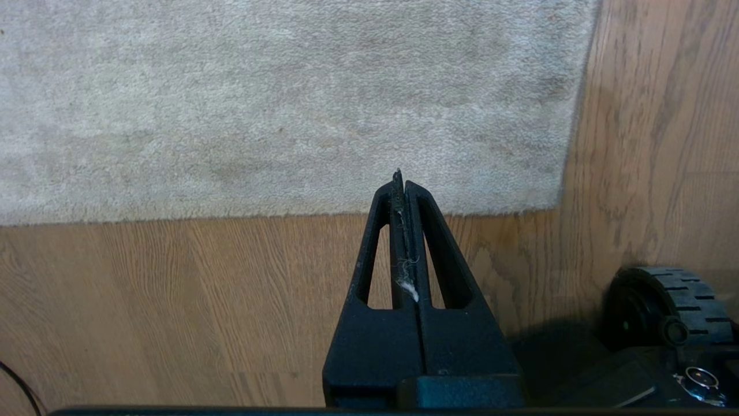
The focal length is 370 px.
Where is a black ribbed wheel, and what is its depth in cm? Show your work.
Location: (655, 293)
Endpoints: (604, 309), (720, 303)
Apparent size = √((720 − 604)² + (309 − 303)²) = 116 px
Actual size ≈ 14.0 cm
Distance = focal length × actual size / apparent size = 370 × 14.0 / 116 = 44.7 cm
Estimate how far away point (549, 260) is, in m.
0.517
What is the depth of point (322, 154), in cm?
45.3
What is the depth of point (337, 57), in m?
0.409
